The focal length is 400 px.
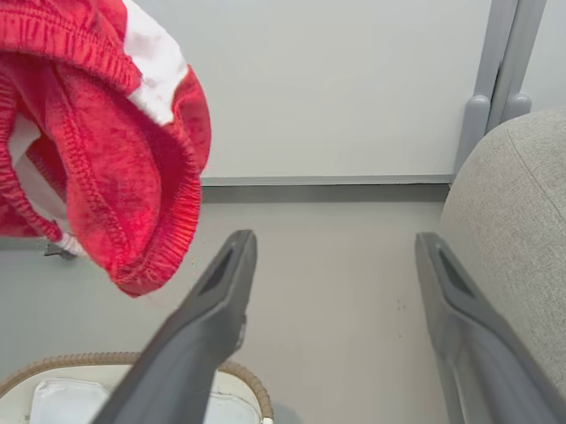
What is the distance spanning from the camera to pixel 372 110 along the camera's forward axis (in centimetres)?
71.8

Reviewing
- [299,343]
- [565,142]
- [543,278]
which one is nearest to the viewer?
[543,278]

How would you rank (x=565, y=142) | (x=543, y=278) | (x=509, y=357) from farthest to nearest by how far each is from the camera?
(x=565, y=142)
(x=543, y=278)
(x=509, y=357)

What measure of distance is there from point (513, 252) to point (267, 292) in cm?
46.6

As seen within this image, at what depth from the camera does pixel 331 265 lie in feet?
2.418

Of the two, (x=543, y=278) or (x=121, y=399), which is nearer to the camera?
(x=121, y=399)

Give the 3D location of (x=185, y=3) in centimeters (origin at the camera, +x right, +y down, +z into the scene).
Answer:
(-14.9, -32.5, 65.7)

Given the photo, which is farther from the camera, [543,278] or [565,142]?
[565,142]

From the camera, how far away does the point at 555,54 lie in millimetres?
617

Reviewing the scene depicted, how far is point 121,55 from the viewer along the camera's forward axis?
0.180 meters

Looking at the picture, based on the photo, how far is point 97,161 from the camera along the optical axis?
178 mm

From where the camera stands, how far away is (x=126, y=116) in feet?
0.604

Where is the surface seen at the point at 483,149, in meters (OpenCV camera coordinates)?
(0.217, -0.068, 0.416)

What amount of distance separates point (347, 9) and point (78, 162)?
0.571 metres

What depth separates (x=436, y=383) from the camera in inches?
20.90

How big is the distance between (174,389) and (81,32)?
0.152 meters

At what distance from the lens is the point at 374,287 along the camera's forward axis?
0.683m

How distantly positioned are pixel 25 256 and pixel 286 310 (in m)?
0.577

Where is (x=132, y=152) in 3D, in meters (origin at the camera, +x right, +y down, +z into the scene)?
(-0.066, -0.026, 0.185)

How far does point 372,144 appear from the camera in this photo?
76.1 centimetres

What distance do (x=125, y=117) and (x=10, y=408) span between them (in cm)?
42.7

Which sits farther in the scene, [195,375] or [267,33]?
[267,33]

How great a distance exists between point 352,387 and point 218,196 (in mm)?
549
